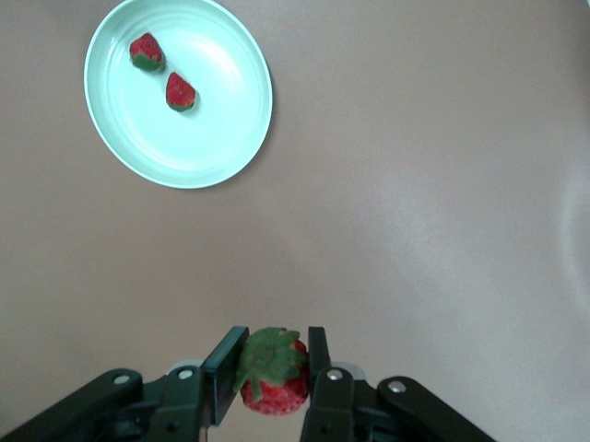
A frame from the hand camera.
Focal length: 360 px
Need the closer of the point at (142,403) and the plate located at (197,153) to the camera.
the point at (142,403)
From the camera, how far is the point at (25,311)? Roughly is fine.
about 50 cm
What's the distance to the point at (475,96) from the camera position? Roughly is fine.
about 40 cm
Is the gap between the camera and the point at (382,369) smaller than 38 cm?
no
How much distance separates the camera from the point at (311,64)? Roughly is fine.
about 39 cm
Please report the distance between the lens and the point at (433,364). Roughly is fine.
about 54 cm
